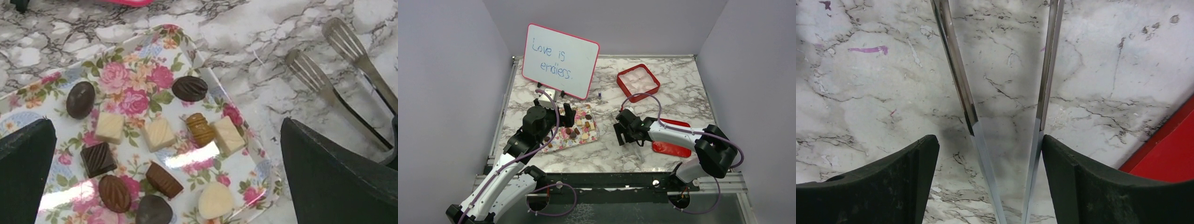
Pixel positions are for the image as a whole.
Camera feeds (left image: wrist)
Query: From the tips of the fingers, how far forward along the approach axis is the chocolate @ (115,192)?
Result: 5.8 cm forward.
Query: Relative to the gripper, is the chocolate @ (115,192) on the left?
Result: Yes
